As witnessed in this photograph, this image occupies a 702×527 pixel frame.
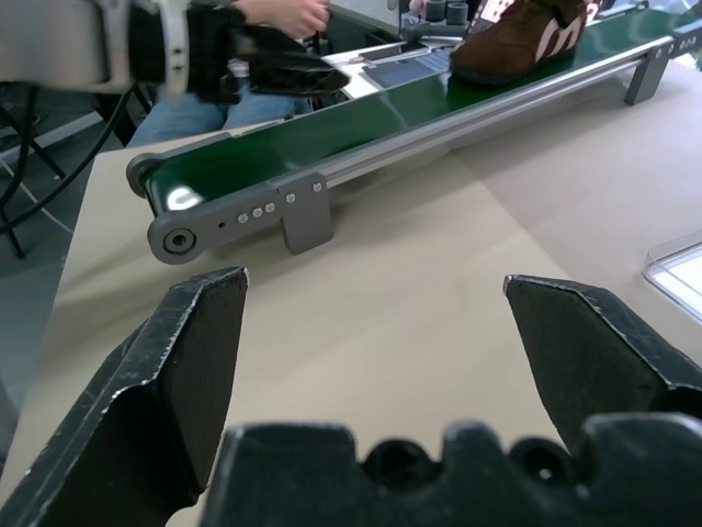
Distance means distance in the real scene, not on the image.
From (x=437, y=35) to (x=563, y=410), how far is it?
78.8 cm

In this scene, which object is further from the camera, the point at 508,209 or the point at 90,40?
the point at 508,209

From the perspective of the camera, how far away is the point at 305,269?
359 millimetres

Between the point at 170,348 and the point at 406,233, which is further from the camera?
the point at 406,233

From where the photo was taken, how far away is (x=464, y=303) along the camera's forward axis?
31.9 cm

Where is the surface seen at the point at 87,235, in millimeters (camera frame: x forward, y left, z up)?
(414, 247, 25)

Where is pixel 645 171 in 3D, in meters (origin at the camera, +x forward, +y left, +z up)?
(0.424, -0.299, 0.089)

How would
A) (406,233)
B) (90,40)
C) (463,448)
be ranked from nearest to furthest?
1. (463,448)
2. (90,40)
3. (406,233)

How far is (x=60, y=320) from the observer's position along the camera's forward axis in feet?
1.101

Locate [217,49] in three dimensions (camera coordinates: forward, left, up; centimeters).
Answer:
(31.7, 9.3, 15.6)

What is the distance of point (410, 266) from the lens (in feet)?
1.161

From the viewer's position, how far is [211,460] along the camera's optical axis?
0.071m

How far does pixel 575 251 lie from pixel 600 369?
317mm

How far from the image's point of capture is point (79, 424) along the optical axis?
5.5 cm

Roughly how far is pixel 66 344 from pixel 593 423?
359mm

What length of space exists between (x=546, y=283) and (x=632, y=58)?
0.524 meters

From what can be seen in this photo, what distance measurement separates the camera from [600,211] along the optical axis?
0.386 metres

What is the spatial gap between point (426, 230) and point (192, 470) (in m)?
0.341

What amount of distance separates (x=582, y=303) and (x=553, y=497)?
0.130ft

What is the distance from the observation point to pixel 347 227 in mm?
395

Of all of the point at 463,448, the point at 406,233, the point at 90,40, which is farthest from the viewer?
the point at 406,233

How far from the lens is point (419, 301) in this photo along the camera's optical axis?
1.064 feet
